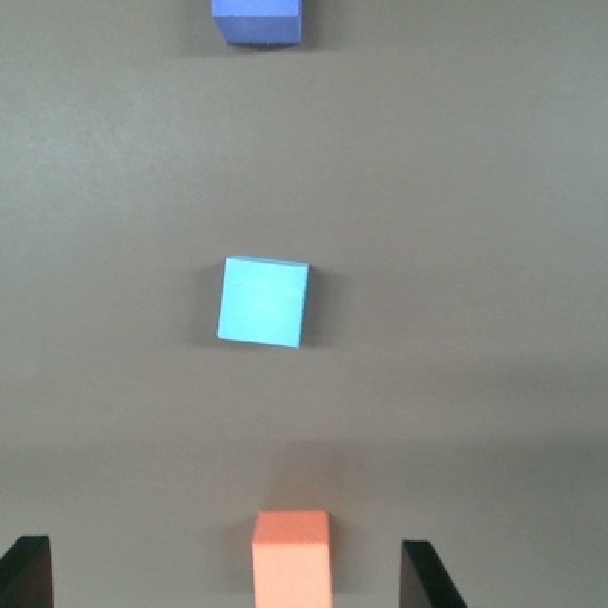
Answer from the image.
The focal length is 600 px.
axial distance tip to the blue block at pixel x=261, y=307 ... 28 centimeters.
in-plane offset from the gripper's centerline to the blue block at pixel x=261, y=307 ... 1 centimeter to the right, 5 centimeters up.
